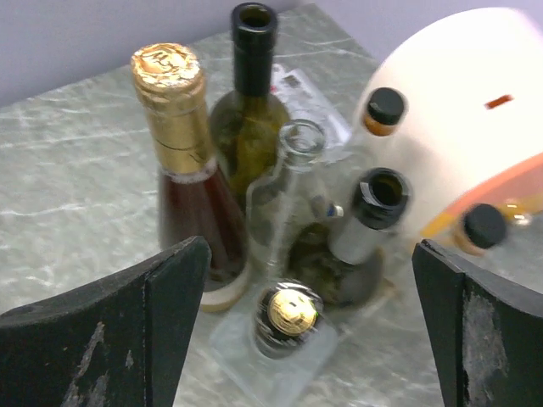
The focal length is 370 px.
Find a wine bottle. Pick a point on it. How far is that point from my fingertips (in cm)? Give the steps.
Where the fingertips would meet: at (310, 248), depth: about 14.9 cm
Wine bottle: at (249, 114), depth: about 27.9 cm
Forward = object depth - fingertip depth = 27.9 - 14.9 = 13.0 cm
Right of the fingertips: about -5.1 cm
Down from the fingertips: about -8.4 cm
Straight-line distance = sqrt(forward^2 + right^2 + down^2) = sqrt(13.0^2 + (-5.1)^2 + (-8.4)^2) = 16.3 cm
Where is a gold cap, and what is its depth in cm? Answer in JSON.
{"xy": [169, 80], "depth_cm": 14.9}
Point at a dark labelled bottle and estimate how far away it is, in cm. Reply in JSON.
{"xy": [337, 262], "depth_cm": 24.1}
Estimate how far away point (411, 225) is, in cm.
36.9
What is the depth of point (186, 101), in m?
0.156
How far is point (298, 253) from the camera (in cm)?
27.7
